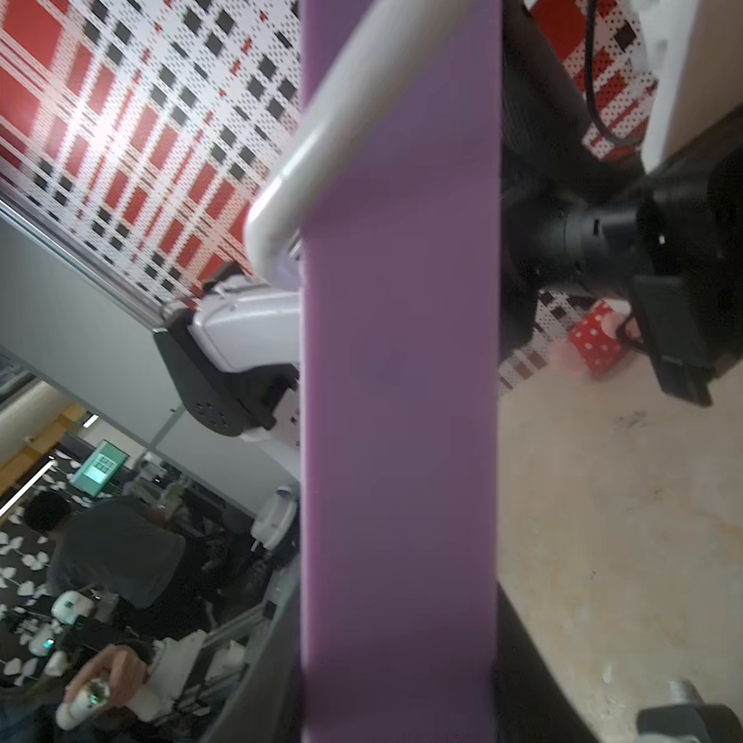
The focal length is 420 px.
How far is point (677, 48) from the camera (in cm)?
11.6
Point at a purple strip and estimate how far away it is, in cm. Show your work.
Position in the image: (399, 233)
Edges: (304, 371), (496, 373)
Span in the image = sqrt((496 - 304)^2 + (373 - 371)^2) = 192 px
Actual span ≈ 3.2 cm
Depth = focal length * actual span / span in the image = 420 * 3.2 / 192 = 7.0 cm
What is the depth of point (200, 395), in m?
0.378
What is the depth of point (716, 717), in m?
0.237
